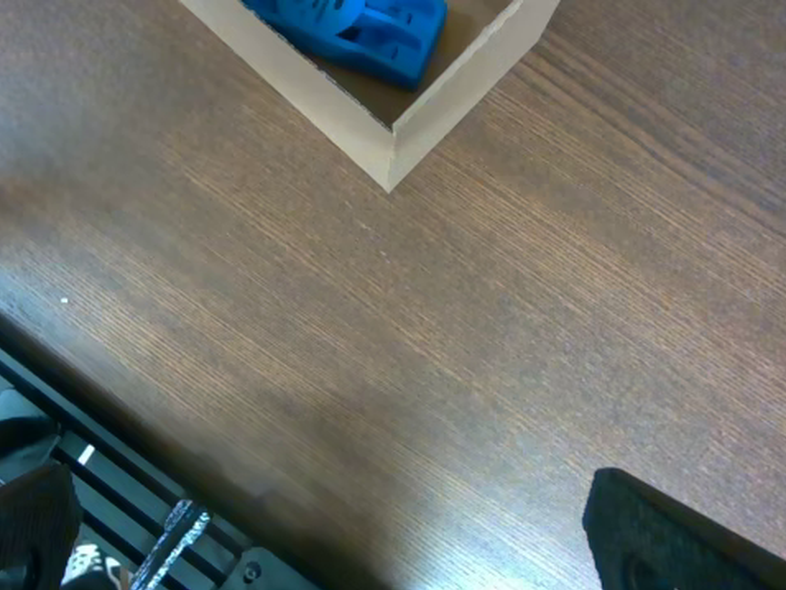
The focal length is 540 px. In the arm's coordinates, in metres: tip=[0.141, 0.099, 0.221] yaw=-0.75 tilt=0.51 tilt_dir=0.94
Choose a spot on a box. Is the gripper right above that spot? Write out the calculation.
Box: at (359, 115)
Where the gripper would land: (361, 379)
Gap right in the picture ≈ 0.000 m
Gap up in the picture ≈ 0.132 m
Picture right, in the arm's axes = (cos(yaw), sin(yaw)) = (cos(-0.75), sin(-0.75)) = (0.732, -0.682)
Picture up, in the arm's axes = (-sin(yaw), cos(yaw)) = (0.682, 0.732)
Move = gap right · picture right + gap up · picture up = 0.000 · (0.732, -0.682) + 0.132 · (0.682, 0.732) = (0.090, 0.097) m
Target = tip + move = (0.141, 0.099) + (0.090, 0.097) = (0.231, 0.196) m
Distance to move = √(0.090² + 0.097²) = 0.132 m
Lined up (within 0.02 m)? 0.132 ≥ 0.02, so no
